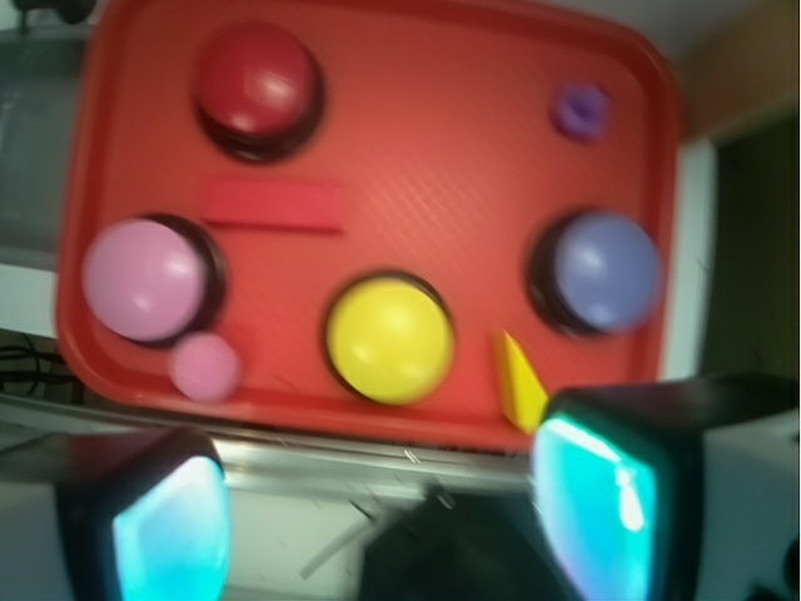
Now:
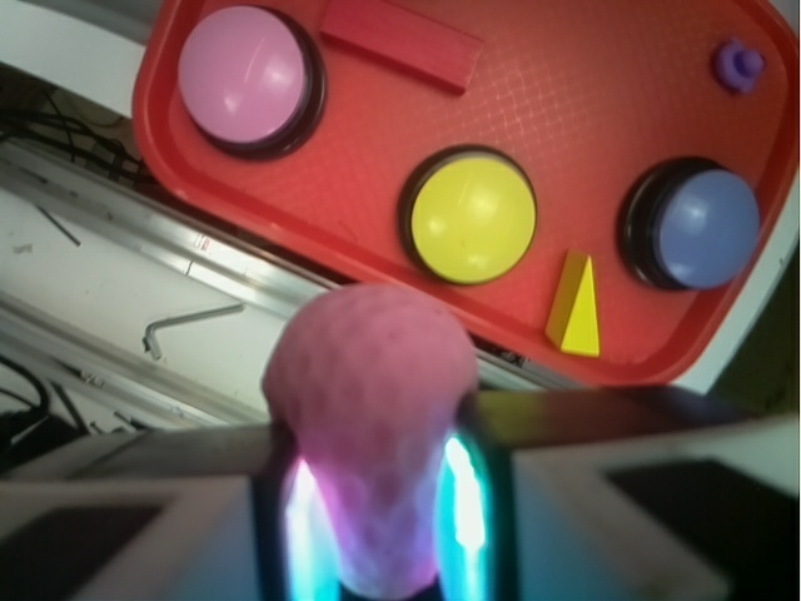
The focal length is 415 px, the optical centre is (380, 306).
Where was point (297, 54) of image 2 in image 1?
[185, 246]
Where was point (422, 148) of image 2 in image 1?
[327, 287]
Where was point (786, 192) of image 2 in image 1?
[672, 203]
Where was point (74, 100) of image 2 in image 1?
[4, 339]
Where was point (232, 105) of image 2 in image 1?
[144, 304]
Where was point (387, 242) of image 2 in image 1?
[325, 382]
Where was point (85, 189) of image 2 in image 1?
[29, 419]
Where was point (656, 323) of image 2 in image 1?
[606, 366]
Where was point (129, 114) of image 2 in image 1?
[56, 338]
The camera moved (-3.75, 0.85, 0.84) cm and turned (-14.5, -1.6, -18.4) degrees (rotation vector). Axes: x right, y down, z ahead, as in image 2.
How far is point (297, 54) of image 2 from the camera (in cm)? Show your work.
Same point in image 1: (185, 246)
Lens distortion: too large to triangulate
Estimated depth ≈ 21.2 cm
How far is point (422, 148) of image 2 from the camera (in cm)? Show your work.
Same point in image 1: (327, 287)
Lens distortion: small
Without the rotation = (327, 287) rotated by (14.5, 1.6, 18.4) degrees = (363, 165)
Shift in x = 363 - 422 = -59 px
Pixels from centre = 363 - 380 = -17 px
Depth = (focal length * move right - pixels from centre * move ahead) / shift = (415 * (-3.75) - (-17) * 0.84) / (-59) = (-1556.25 - (-14.28)) / (-59) = -1541.97 / (-59) = 26.1 cm
